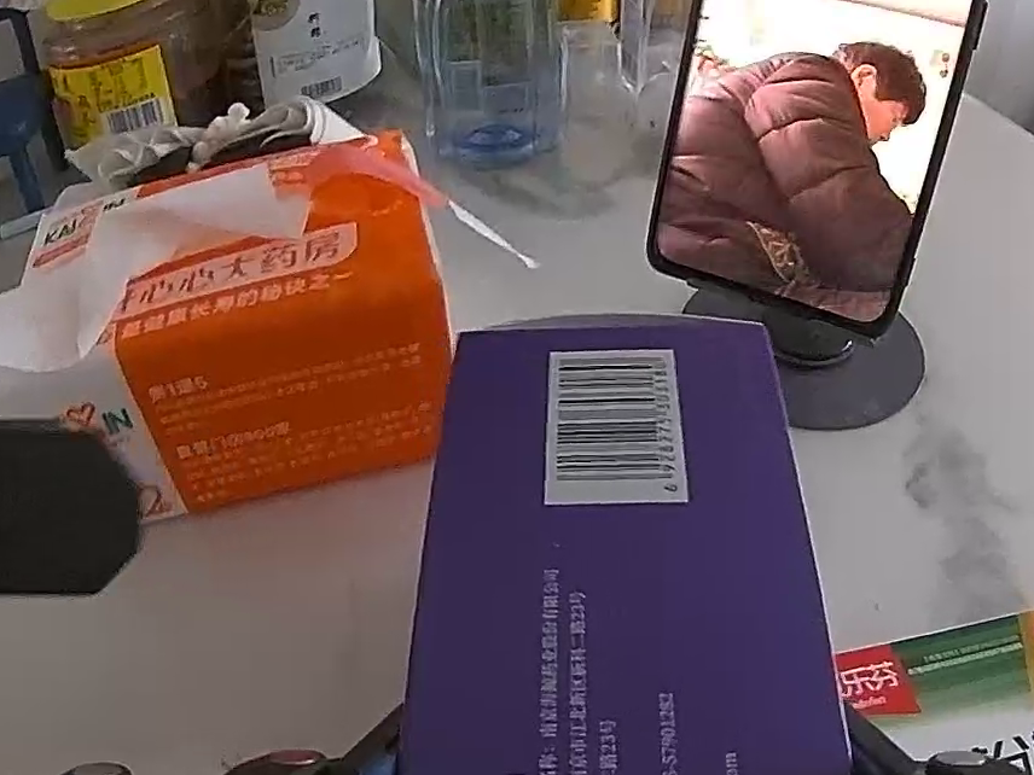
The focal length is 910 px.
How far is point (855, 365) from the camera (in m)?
0.306
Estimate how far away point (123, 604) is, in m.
0.232
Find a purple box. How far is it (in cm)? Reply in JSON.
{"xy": [621, 636], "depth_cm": 11.5}
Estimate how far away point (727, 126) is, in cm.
23.4
